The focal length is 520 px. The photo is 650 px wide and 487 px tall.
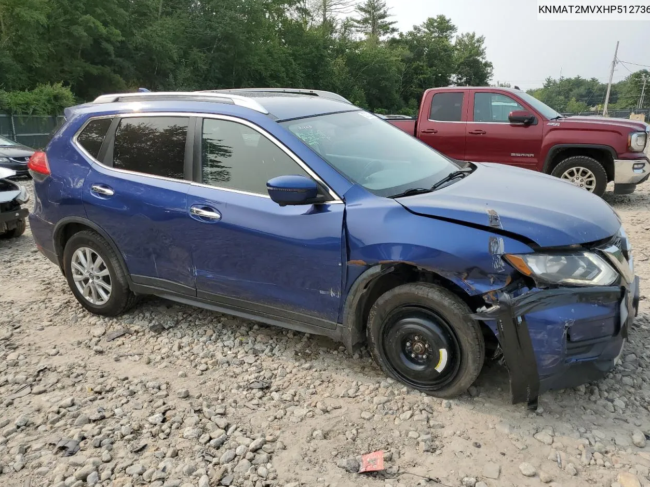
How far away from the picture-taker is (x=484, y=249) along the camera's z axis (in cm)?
268

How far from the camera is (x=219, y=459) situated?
2.66 metres

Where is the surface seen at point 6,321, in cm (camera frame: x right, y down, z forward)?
(-270, 66, 440)

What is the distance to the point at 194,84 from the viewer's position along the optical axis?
125 ft

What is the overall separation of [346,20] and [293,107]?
62.8 meters

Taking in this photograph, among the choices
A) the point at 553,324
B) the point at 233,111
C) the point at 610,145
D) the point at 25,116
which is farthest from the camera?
the point at 25,116

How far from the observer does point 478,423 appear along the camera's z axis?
2.84 metres

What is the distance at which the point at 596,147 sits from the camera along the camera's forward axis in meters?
8.05

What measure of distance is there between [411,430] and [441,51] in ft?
234

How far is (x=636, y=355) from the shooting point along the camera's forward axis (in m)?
3.40

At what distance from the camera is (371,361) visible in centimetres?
355

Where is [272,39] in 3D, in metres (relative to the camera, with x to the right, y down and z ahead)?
(-4.67, -18.10, 45.89)

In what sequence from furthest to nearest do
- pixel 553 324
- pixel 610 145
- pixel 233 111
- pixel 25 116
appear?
pixel 25 116 → pixel 610 145 → pixel 233 111 → pixel 553 324

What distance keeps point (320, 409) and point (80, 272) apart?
2.56 metres

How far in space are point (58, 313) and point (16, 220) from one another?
2.97 m

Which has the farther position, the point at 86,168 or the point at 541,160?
the point at 541,160

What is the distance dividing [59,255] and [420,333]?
325 cm

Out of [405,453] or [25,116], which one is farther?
[25,116]

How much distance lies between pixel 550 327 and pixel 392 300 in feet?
2.80

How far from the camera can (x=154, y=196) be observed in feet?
12.3

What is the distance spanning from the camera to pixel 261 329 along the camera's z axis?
4.09 meters

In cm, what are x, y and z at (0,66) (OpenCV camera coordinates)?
(-1615, -882, 2582)

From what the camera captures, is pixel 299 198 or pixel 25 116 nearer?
pixel 299 198
